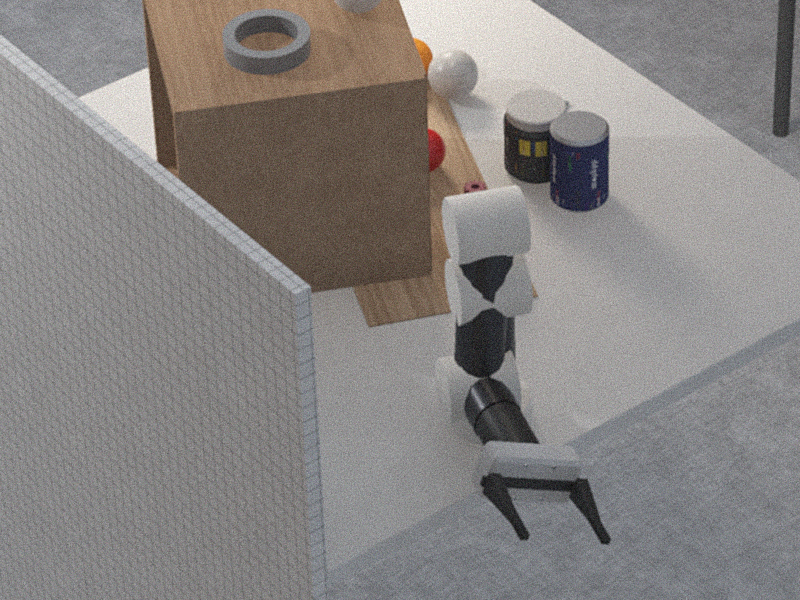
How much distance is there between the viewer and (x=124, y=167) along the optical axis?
3.613 metres

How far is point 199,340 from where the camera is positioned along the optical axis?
3635 mm

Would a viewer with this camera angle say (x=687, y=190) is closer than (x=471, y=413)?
No

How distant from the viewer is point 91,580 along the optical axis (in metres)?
4.193

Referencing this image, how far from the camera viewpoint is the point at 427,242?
13.276 feet

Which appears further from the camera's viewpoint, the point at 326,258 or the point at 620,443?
the point at 620,443

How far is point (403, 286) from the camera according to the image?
13.332 ft

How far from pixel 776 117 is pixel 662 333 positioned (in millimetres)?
1701

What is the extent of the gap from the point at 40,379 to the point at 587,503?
78.4cm

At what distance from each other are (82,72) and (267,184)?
1.965 m

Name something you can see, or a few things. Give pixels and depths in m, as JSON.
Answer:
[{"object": "can", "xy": [579, 161], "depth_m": 4.122}, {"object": "jar", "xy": [530, 134], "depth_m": 4.176}]

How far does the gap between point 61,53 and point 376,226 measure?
2.000 metres

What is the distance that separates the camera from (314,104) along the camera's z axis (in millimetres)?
3889

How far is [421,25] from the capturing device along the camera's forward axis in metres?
4.519

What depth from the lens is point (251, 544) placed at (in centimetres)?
374.2

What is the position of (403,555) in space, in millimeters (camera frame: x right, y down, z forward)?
(5, 372, 4845)

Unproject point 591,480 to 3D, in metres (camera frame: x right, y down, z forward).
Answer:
(0.286, 0.269, 4.963)

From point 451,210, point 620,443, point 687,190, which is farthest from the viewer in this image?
point 620,443
